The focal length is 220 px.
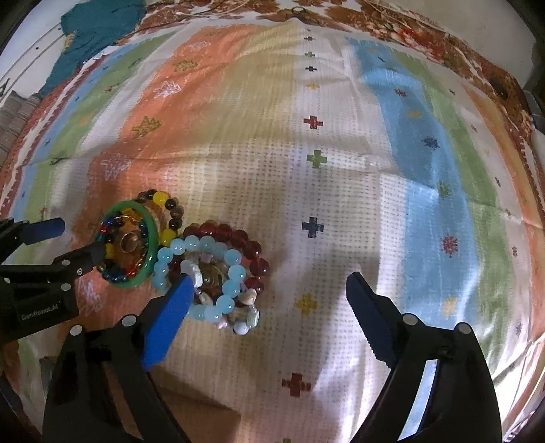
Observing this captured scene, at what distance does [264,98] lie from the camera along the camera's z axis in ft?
0.676

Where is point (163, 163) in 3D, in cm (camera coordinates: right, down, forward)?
(-9.7, -5.1, 16.8)

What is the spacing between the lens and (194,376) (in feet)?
0.390

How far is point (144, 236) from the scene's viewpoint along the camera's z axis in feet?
0.494

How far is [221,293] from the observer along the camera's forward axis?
0.133 metres

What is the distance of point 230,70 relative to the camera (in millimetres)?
234

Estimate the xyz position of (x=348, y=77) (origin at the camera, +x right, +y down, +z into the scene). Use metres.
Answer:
(0.104, -0.196, 0.232)

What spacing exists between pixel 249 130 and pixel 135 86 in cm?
22.8

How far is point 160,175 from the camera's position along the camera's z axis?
0.165 m

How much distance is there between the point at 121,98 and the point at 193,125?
0.564ft

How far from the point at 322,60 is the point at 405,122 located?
152mm

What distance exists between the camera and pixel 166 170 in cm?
16.5

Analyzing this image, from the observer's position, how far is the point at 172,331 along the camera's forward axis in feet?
0.265

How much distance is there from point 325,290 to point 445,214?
146 millimetres

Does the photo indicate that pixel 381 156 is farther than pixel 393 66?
No

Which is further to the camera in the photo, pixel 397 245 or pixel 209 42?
pixel 209 42

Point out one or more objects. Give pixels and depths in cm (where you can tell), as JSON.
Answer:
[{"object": "green bangle", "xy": [153, 227]}, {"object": "light blue bead bracelet", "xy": [204, 244]}, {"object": "brown-and-yellow bead bracelet", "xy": [161, 199]}, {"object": "shell bracelet", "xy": [247, 298]}, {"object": "teal garment", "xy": [96, 24]}, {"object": "striped cloth", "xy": [343, 167], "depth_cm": 16.6}]

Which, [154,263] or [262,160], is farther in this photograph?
[262,160]
